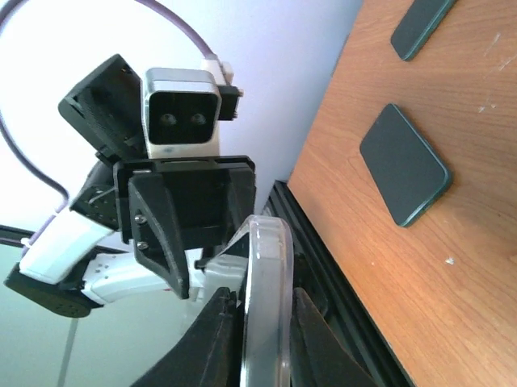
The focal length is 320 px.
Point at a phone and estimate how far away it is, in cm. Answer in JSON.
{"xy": [409, 175], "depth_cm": 30.5}
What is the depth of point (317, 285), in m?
0.404
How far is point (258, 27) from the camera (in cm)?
60.7
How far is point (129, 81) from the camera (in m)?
0.250
